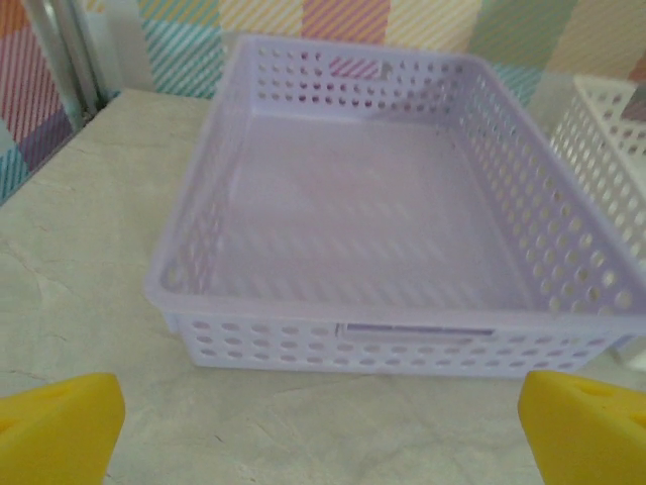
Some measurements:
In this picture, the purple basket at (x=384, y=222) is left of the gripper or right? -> Right
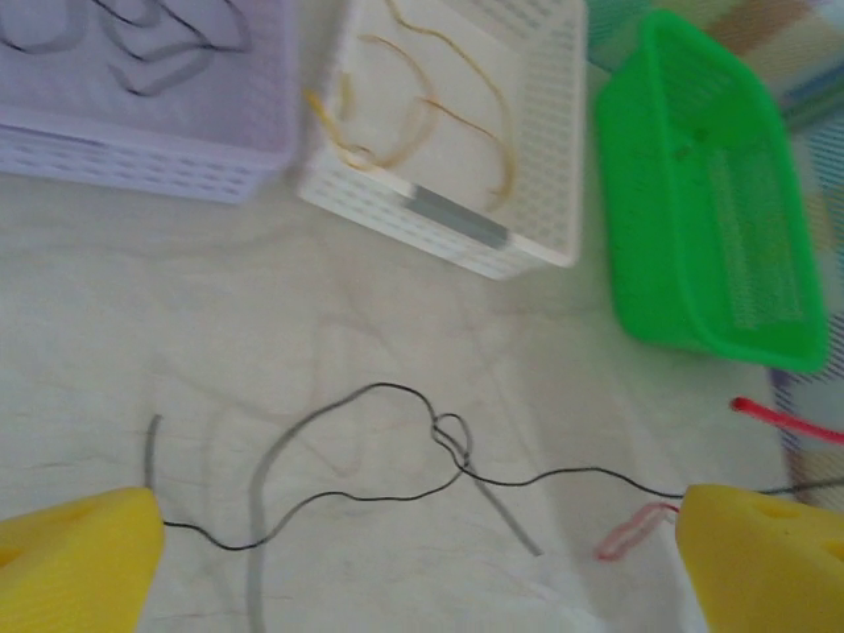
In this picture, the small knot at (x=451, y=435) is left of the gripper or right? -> Right
